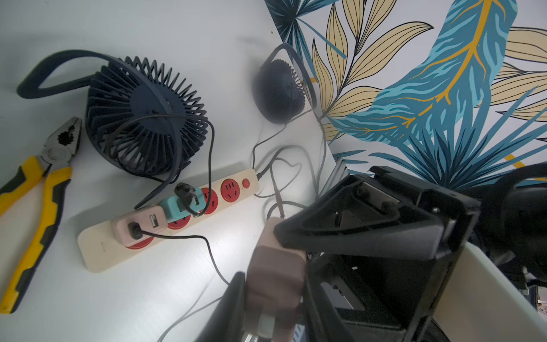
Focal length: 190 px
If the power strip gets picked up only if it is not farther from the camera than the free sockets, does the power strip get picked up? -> Yes
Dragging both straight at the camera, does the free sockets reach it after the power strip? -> Yes
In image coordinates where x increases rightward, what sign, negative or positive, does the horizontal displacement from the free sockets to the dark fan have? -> Negative
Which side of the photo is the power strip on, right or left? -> Left
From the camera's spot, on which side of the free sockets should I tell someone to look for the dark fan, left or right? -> Left
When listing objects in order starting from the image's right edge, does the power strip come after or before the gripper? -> After
